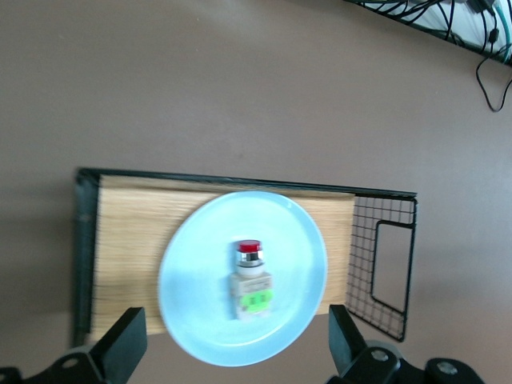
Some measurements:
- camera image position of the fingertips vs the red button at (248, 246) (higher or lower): lower
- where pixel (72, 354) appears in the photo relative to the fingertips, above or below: below
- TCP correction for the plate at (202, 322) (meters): left by 0.05, then down by 0.08
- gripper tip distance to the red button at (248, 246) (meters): 0.16
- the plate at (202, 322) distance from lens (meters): 0.32
